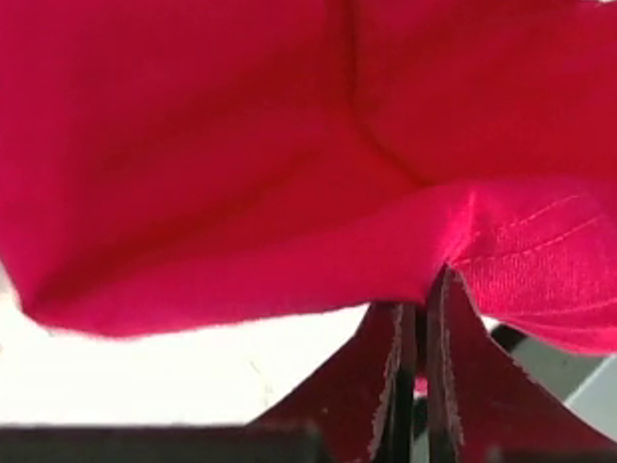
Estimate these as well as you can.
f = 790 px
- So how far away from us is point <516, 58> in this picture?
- about 25.4 centimetres
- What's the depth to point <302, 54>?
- about 22.5 centimetres
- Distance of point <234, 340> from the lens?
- about 28.0 centimetres
